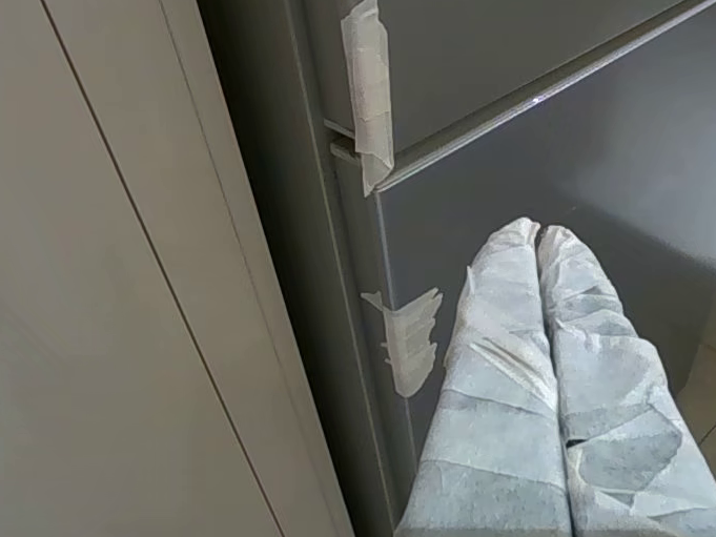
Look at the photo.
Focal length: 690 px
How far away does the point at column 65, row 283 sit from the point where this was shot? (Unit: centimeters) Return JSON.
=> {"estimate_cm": 43.2}
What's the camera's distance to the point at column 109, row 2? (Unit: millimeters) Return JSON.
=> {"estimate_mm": 367}
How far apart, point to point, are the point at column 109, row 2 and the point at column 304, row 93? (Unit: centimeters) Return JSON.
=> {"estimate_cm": 10.3}
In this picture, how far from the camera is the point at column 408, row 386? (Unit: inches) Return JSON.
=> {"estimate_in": 21.1}
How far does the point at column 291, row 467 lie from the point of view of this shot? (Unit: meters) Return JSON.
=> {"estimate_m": 0.663}
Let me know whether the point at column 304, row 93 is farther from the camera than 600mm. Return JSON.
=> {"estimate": false}
